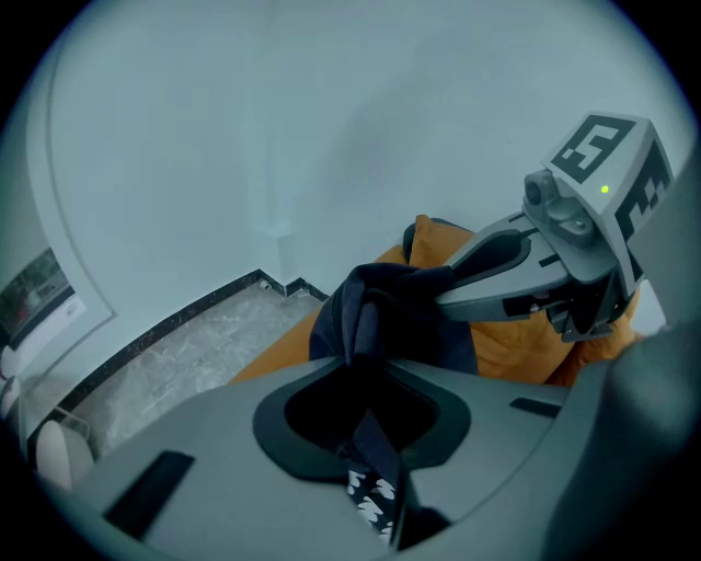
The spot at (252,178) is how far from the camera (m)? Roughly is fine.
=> 0.71 m.
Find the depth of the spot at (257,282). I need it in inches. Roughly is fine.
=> 41 in.
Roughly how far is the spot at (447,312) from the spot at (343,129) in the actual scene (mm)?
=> 653 mm.
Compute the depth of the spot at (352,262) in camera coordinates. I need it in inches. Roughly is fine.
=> 28 in.
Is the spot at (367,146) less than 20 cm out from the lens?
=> No.
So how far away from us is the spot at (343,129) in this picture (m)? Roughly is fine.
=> 0.46 m.
